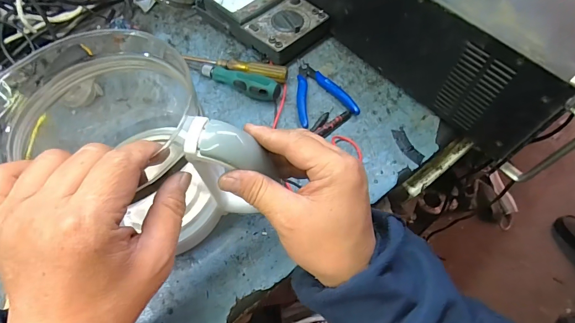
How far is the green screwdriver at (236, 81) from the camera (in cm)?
46.7
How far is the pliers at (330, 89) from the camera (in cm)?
47.3
